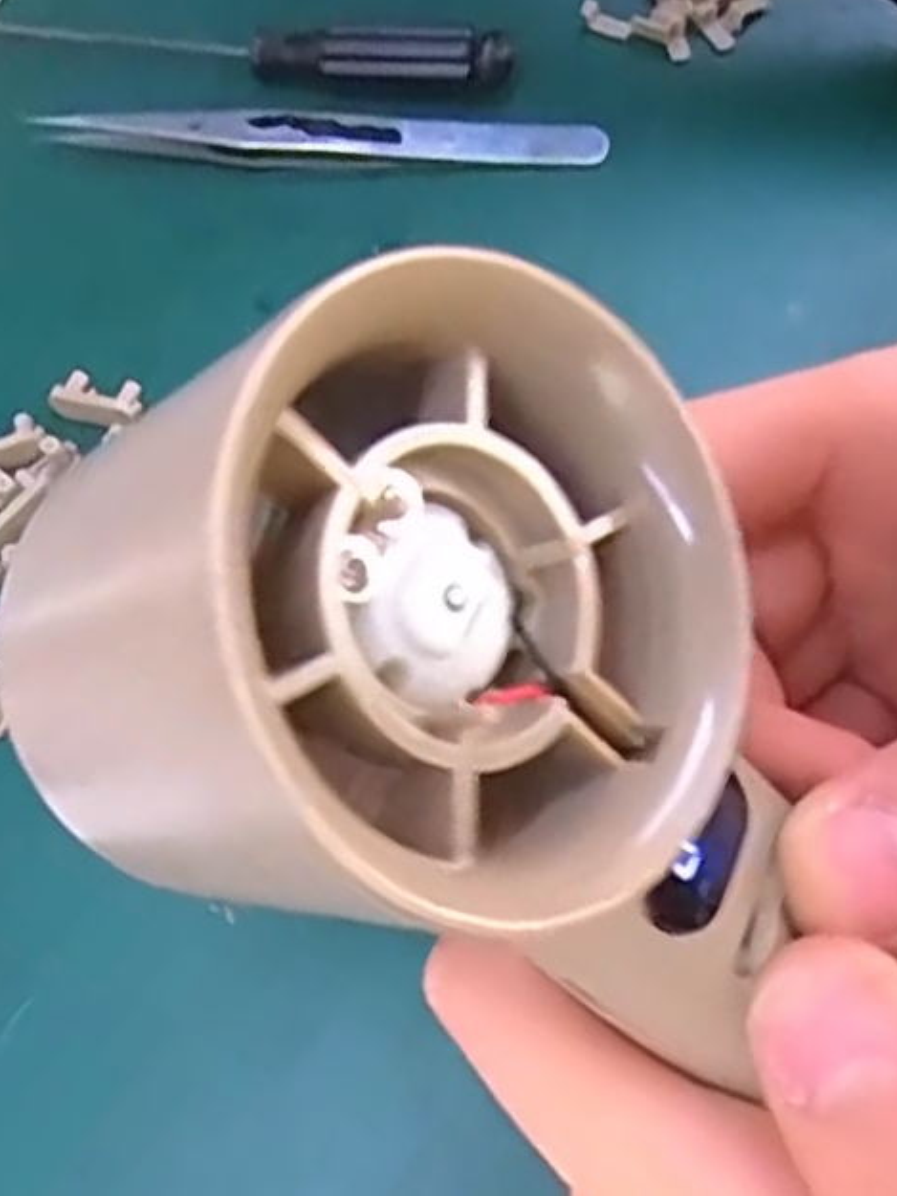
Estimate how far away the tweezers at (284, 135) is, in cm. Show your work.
Edge pixels: (42, 135), (608, 142)
Real size across the view ≈ 12.8 cm
Size in pixels = √((608 − 42)² + (142 − 135)²) = 566 px
Focal length ≈ 1200 px
Distance = focal length × real size / size in pixels = 1200 × 12.8 / 566 = 27.1 cm
